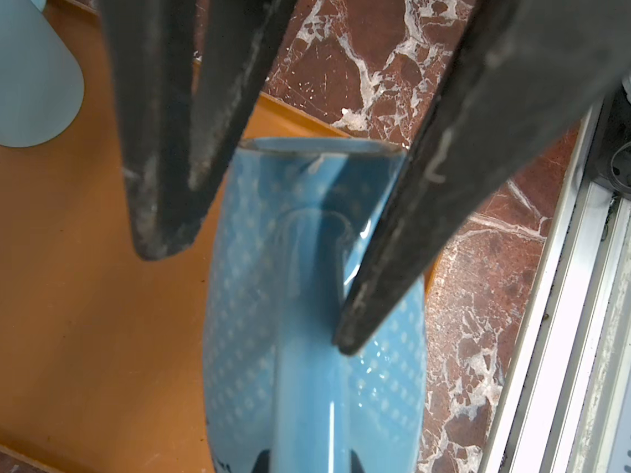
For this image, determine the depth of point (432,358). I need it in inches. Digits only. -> 10.8
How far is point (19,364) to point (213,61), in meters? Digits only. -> 0.256
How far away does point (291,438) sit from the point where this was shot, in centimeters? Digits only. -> 6.6
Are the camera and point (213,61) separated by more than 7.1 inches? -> nope
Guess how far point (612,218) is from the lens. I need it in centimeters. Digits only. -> 31.8
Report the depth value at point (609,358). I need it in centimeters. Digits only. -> 28.8
